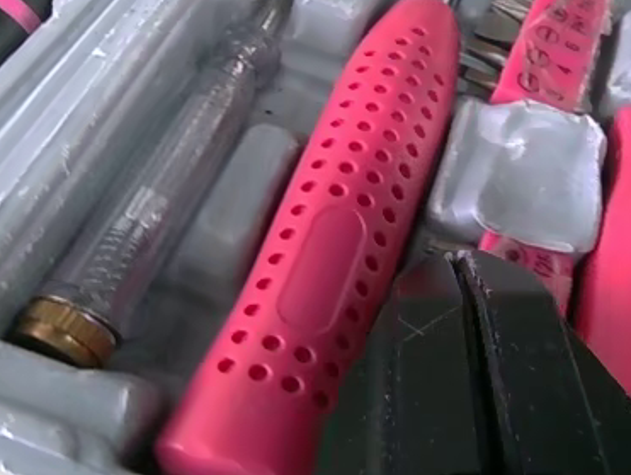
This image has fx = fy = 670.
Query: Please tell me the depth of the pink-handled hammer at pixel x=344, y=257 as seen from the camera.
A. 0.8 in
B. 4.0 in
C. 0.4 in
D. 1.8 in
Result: B. 4.0 in
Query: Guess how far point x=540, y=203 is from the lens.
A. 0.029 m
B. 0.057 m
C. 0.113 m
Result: C. 0.113 m
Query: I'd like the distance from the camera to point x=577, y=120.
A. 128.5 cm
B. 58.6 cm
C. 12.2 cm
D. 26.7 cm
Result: C. 12.2 cm
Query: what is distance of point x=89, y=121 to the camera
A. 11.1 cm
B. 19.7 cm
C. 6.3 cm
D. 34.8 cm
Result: A. 11.1 cm
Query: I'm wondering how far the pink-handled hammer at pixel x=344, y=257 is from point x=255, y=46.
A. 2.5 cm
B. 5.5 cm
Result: B. 5.5 cm
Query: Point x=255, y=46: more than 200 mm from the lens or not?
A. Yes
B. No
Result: B. No
